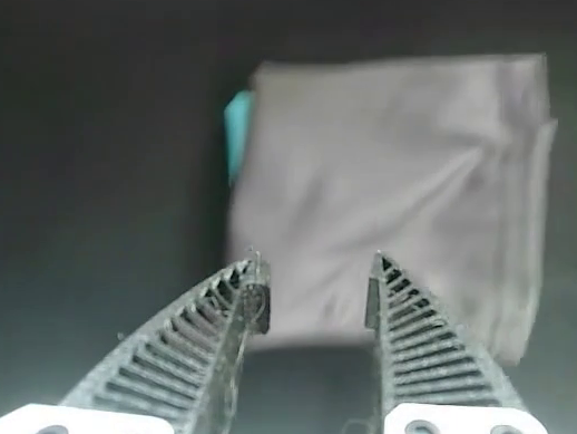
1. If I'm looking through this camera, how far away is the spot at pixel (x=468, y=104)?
29.9 centimetres from the camera.
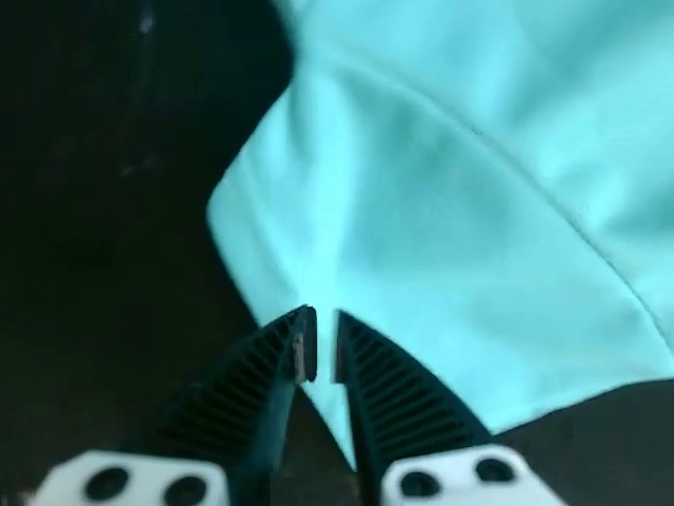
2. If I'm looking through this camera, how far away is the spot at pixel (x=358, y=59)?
12.3 centimetres from the camera.
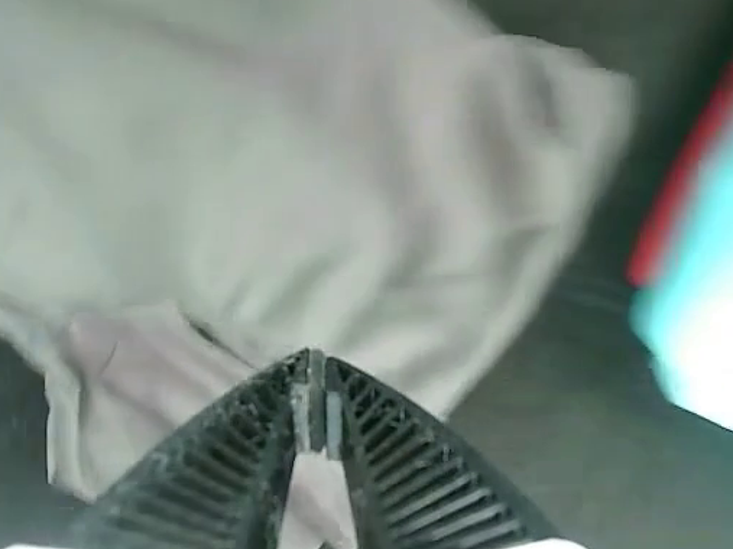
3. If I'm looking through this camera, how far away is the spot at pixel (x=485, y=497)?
9.3 centimetres from the camera.
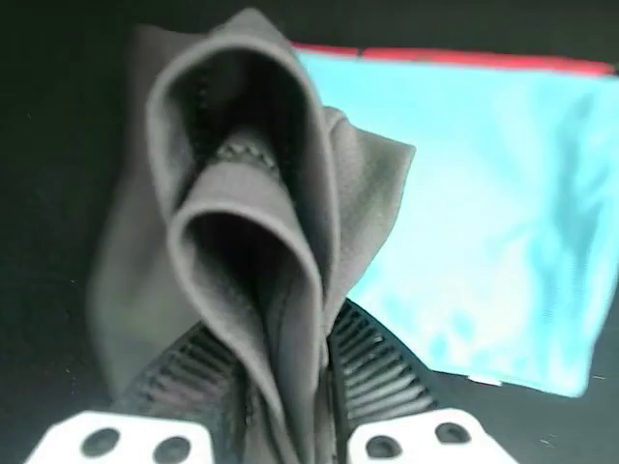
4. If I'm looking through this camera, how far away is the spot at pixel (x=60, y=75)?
22.1 centimetres from the camera.
